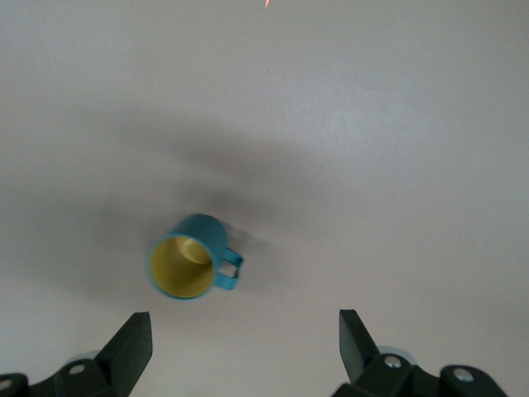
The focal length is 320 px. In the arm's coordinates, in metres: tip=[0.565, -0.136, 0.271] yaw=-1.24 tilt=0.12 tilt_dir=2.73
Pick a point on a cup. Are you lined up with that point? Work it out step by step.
Cup: at (193, 257)
Where the gripper would land: (272, 202)
Offset right in the image ~ -0.113 m
Offset up in the image ~ -0.081 m
Image right, in the arm's axes = (cos(yaw), sin(yaw)) = (cos(-1.24), sin(-1.24)) = (0.325, -0.946)
Image up, in the arm's axes = (-sin(yaw), cos(yaw)) = (0.946, 0.325)
Move = offset right * image right + offset up * image up = -0.113 * (0.325, -0.946) + (-0.081) * (0.946, 0.325) = (-0.113, 0.081) m
Target = tip + move = (0.565, -0.136) + (-0.113, 0.081) = (0.452, -0.055) m
Length of the move = sqrt((-0.113)**2 + 0.081**2) = 0.139 m
Lined up (within 0.02 m)? 0.139 >= 0.02, so no
